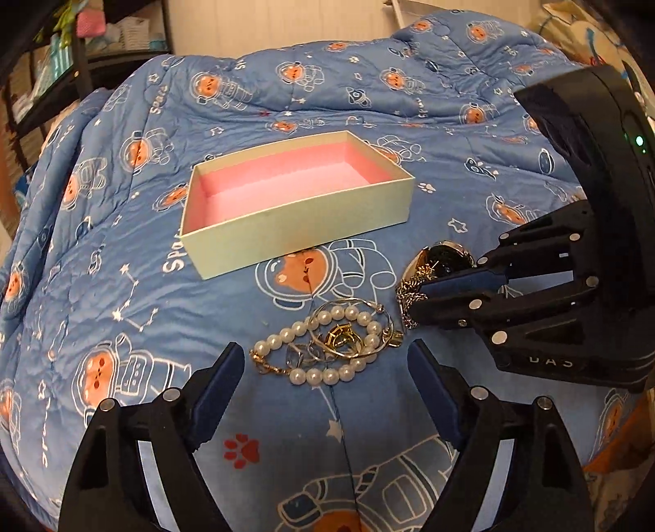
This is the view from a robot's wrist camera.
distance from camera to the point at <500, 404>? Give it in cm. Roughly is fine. 6cm
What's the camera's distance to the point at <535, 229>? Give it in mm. 111mm
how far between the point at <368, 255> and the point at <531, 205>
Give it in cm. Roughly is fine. 27cm
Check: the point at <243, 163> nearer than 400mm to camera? yes
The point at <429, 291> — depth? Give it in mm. 151mm
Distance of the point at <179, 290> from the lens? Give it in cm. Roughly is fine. 18cm
